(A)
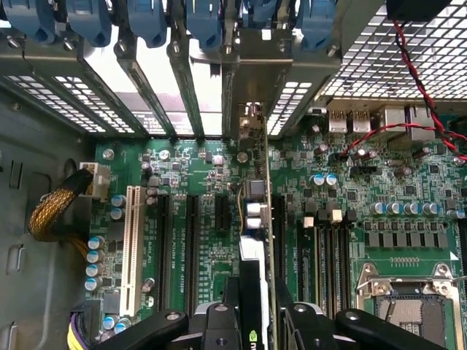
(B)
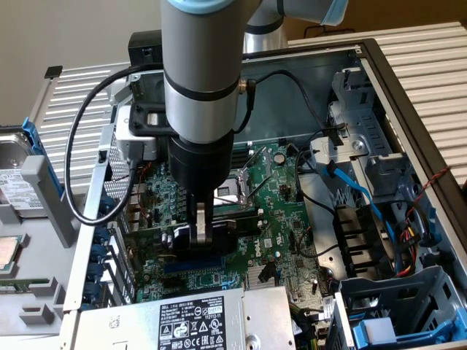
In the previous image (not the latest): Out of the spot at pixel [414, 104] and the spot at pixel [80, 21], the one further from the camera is the spot at pixel [414, 104].
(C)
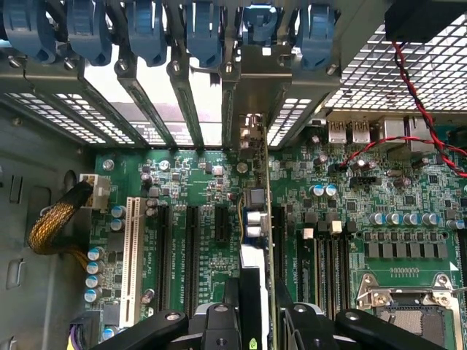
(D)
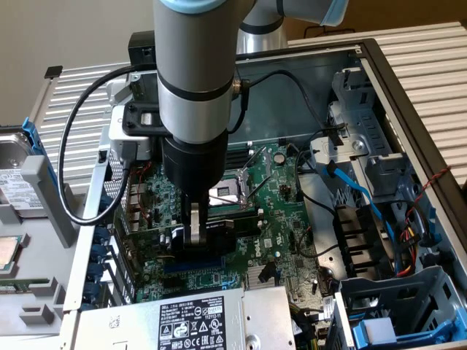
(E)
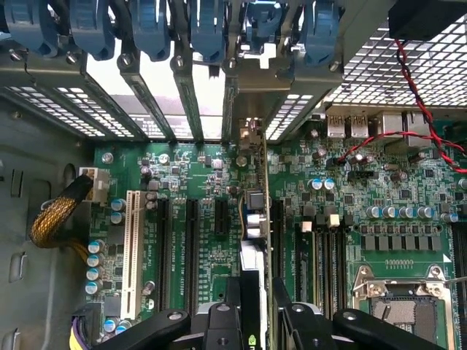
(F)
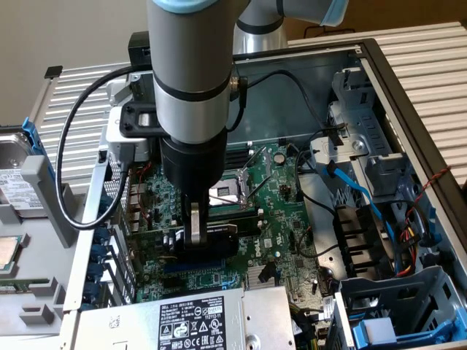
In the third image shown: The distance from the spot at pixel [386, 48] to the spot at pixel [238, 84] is 6.8 centimeters.
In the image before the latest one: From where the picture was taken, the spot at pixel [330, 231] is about 21.1 centimeters away.
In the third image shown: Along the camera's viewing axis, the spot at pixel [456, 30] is 11.1 centimeters out.
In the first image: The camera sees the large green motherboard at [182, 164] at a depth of 21.5 centimeters.
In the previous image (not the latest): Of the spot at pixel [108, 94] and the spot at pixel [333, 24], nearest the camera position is the spot at pixel [333, 24].
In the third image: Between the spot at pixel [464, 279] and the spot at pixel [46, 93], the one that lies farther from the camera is the spot at pixel [464, 279].
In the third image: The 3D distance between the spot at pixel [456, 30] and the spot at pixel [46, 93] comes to 16.9 centimeters.
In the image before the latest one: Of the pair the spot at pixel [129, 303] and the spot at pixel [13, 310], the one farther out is the spot at pixel [129, 303].
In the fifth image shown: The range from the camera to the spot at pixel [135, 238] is 19.6 centimeters.
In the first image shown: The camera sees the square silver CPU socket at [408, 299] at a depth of 20.5 centimeters.
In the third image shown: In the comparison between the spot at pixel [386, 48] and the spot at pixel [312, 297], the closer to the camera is the spot at pixel [386, 48].
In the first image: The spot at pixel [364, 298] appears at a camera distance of 20.4 centimeters.
